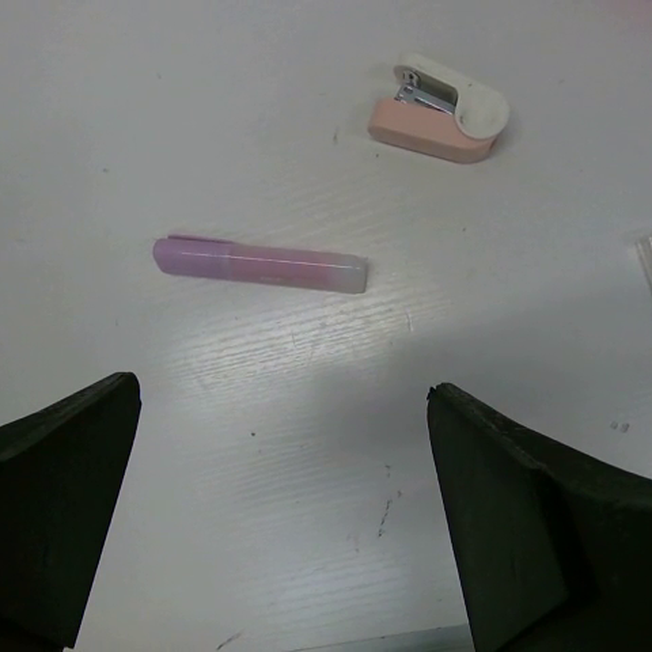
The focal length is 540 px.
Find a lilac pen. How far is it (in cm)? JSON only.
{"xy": [179, 254], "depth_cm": 29.4}
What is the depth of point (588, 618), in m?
0.069
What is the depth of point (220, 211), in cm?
30.8
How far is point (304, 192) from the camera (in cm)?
29.9
